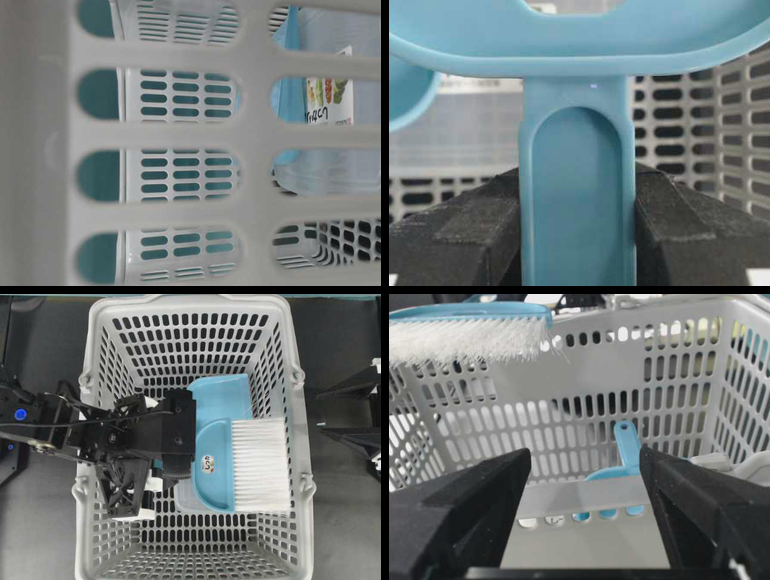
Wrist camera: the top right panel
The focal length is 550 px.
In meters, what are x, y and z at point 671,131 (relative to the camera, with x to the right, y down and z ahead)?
(0.071, -0.009, 0.424)

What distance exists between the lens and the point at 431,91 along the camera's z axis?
312mm

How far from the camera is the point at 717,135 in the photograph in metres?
0.399

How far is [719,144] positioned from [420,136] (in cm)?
20.8

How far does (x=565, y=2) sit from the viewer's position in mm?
358

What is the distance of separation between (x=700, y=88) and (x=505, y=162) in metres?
0.165

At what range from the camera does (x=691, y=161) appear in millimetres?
415

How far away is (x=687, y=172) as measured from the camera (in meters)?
0.416

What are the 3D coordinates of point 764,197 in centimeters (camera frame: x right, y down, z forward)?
(11.5, 3.4, 33.8)

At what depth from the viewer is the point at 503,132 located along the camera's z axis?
0.352 m

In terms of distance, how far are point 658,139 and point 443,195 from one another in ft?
0.533

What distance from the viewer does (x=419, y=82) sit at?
12.58 inches

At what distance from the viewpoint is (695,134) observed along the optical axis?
0.427 m

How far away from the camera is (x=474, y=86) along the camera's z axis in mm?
346

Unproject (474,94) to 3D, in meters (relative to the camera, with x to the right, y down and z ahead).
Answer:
(-0.066, -0.031, 0.348)
